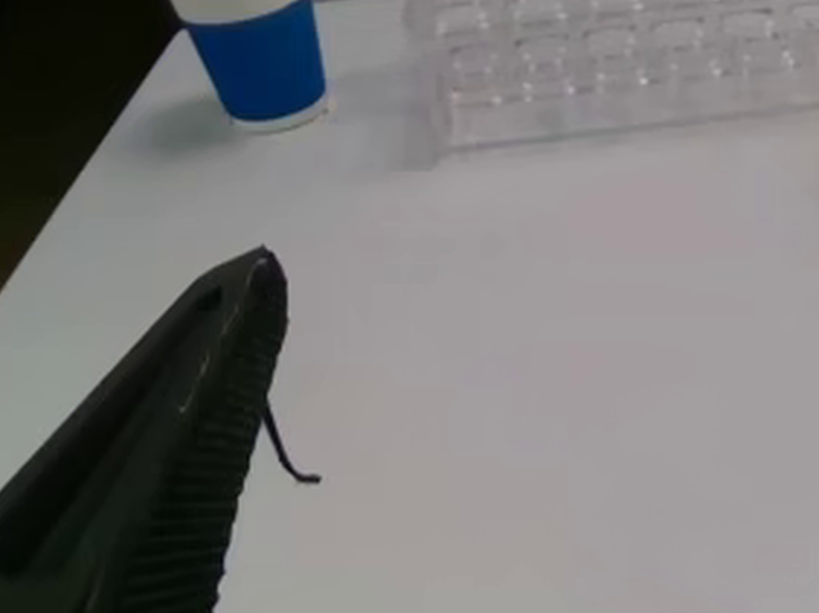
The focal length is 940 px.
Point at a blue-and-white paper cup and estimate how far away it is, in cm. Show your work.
Position in the image: (242, 13)
Edge pixels: (198, 46), (315, 28)
Span in the image = √((315 - 198)² + (46 - 28)²) = 118 px
Real span ≈ 6.2 cm
Distance = focal length × real span / span in the image = 940 × 6.2 / 118 = 49.4 cm
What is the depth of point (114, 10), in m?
2.908
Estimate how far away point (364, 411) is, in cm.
35.2
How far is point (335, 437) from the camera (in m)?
0.343
